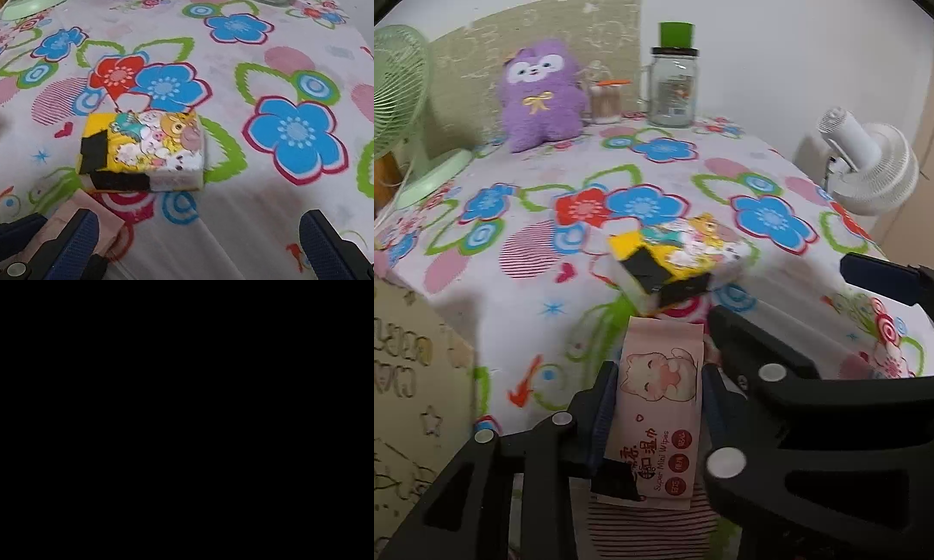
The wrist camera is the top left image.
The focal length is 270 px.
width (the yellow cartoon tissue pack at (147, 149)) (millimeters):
50
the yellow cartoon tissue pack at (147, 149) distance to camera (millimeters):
152
